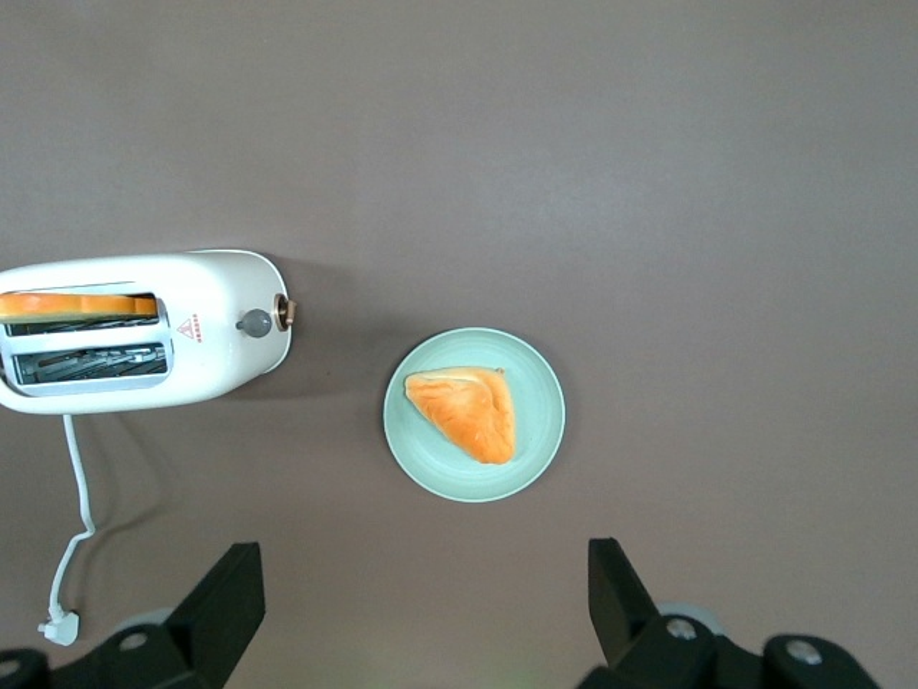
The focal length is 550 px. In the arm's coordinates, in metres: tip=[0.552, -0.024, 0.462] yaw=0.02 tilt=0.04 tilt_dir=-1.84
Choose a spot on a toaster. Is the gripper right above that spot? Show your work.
Toaster: at (145, 332)
Where the gripper would land: (462, 325)
Gap right in the image ≈ -0.262 m
Gap up in the image ≈ 0.020 m
Image right, in the arm's axes = (cos(yaw), sin(yaw)) = (cos(0.02), sin(0.02)) = (1.000, 0.020)
Image up, in the arm's axes = (-sin(yaw), cos(yaw)) = (-0.020, 1.000)
Move = gap right × image right + gap up × image up = -0.262 × (1.000, 0.020) + 0.020 × (-0.020, 1.000) = (-0.262, 0.015) m
New position = tip + move = (0.552, -0.024) + (-0.262, 0.015) = (0.290, -0.009) m
Length of the move = √((-0.262)² + 0.015²) = 0.262 m
Lined up (within 0.02 m)? 0.262 ≥ 0.02, so no
